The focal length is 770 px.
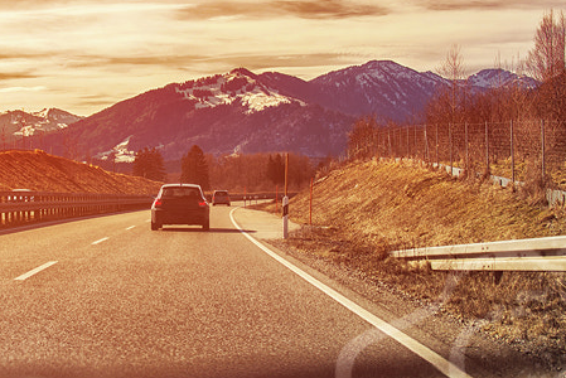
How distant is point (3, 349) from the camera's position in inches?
214

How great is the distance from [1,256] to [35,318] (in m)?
6.83

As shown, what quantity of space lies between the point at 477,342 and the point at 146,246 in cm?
1061

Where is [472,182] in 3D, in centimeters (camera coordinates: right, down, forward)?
(682, -28, 2956)

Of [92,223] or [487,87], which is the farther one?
[487,87]

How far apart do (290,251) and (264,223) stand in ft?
46.7

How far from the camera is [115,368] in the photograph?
16.1 feet

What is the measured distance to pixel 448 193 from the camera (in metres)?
29.7

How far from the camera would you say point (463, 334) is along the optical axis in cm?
688

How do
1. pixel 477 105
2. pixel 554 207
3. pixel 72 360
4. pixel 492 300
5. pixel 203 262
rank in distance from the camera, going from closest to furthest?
pixel 72 360 → pixel 492 300 → pixel 203 262 → pixel 554 207 → pixel 477 105

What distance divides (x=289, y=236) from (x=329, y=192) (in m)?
34.2

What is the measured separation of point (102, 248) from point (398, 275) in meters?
6.25

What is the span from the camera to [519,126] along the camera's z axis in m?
29.8

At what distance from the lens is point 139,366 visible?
16.5ft

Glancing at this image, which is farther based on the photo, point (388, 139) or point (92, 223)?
point (388, 139)

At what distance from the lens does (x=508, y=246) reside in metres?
8.93

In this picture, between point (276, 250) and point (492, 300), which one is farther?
point (276, 250)

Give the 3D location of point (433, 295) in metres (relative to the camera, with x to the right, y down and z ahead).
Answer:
(1.76, 1.27, 9.67)

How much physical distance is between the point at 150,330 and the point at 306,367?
1.83 metres

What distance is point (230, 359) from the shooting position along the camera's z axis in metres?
5.36

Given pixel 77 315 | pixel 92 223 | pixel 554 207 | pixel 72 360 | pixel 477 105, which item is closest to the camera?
pixel 72 360

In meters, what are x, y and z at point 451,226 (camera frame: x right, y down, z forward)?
(5.12, 1.13, 24.87)

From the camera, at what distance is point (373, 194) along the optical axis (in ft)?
132
